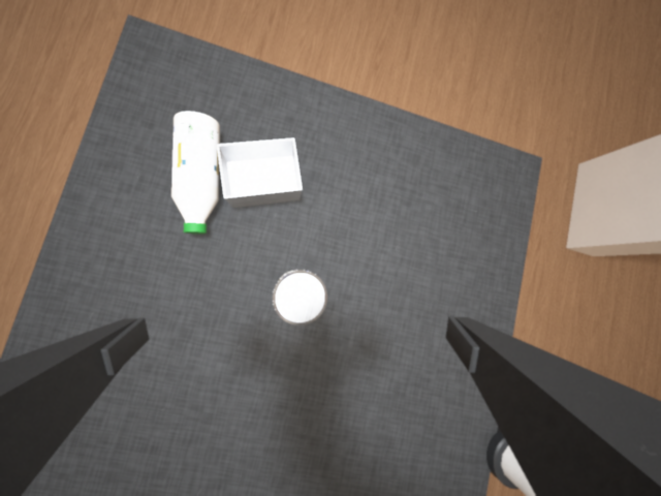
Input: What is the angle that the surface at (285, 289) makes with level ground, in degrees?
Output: 1
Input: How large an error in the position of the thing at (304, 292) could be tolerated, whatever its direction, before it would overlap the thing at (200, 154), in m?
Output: 0.13
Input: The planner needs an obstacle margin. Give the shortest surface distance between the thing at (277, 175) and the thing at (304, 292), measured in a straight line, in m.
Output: 0.11
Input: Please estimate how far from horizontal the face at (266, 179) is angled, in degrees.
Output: 0
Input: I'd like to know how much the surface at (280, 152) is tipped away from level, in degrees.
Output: 89
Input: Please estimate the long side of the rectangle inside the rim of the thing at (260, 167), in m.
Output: 0.10
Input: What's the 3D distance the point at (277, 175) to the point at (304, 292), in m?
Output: 0.22
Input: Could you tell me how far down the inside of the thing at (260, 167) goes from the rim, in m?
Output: 0.06
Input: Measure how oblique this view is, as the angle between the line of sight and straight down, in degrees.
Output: 10
